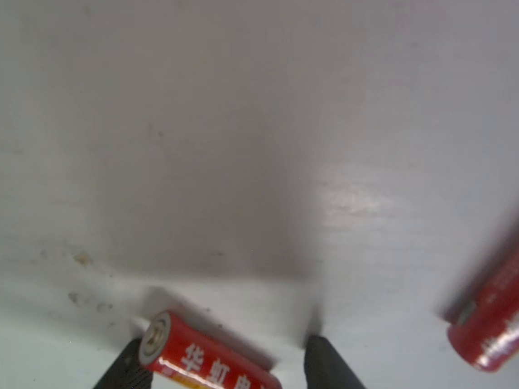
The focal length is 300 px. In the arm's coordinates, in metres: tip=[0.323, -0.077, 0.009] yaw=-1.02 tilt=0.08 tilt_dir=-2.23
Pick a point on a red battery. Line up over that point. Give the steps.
Red battery: at (214, 369)
Spot straight below the gripper: (232, 352)
Error right in the picture ≈ -0.006 m
Error up in the picture ≈ 0.006 m, after correcting for the viewing angle (in raw pixels, the point is below the landing spot)
Picture right, in the arm's axes = (cos(yaw), sin(yaw)) = (cos(-1.02), sin(-1.02)) = (0.523, -0.852)
Picture up, in the arm's axes = (-sin(yaw), cos(yaw)) = (0.852, 0.523)
Move = error right × picture right + error up × picture up = -0.006 × (0.523, -0.852) + 0.006 × (0.852, 0.523) = (0.002, 0.008) m
Goal = tip + move = (0.323, -0.077) + (0.002, 0.008) = (0.325, -0.069) m
Distance to move = √(0.002² + 0.008²) = 0.008 m
Lined up already (within 0.02 m)? 0.008 < 0.02, so yes
